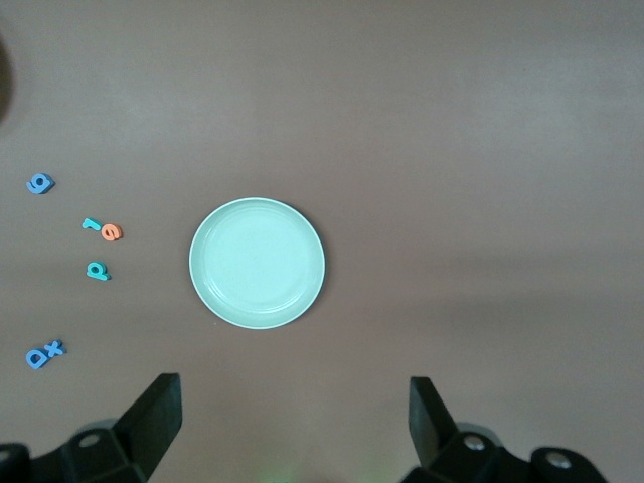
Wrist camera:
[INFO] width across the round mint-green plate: 198mm.
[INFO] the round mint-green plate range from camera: 587mm.
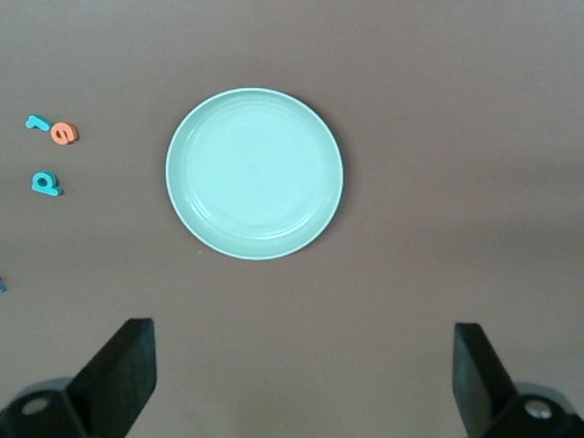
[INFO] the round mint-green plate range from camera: 586mm.
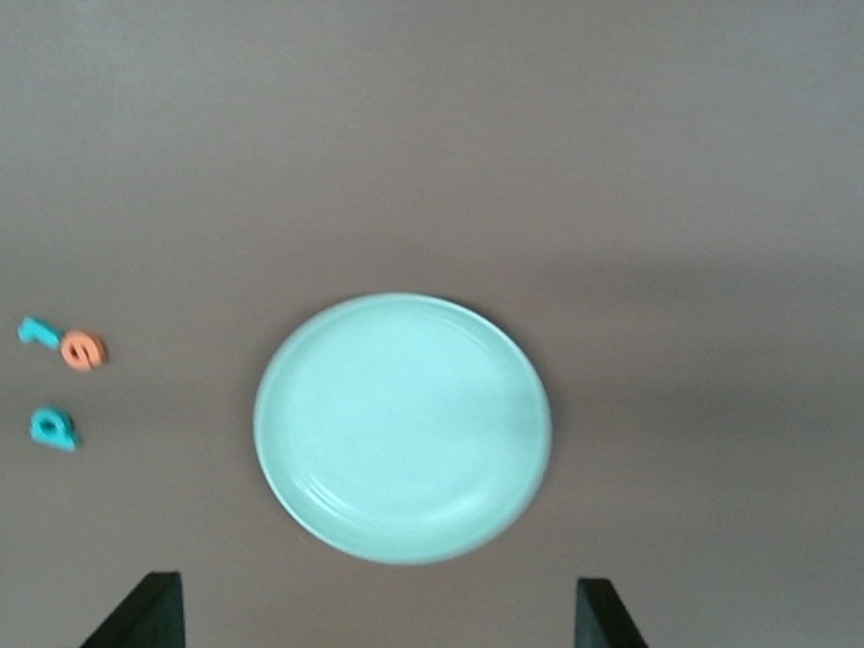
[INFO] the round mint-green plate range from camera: 474mm.
